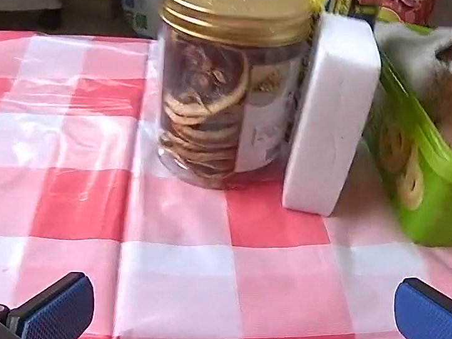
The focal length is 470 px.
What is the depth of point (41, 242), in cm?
23.2
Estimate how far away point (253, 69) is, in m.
0.238
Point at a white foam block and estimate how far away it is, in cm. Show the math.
Pixel: (340, 85)
Edges: (300, 108), (364, 123)
Span in pixels = sqrt((364 - 300)^2 + (123 - 108)^2) = 66 px
True span: about 3.4 cm
Depth = focal length * true span / span in pixels = 470 * 3.4 / 66 = 24.2 cm
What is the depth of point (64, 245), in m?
0.233
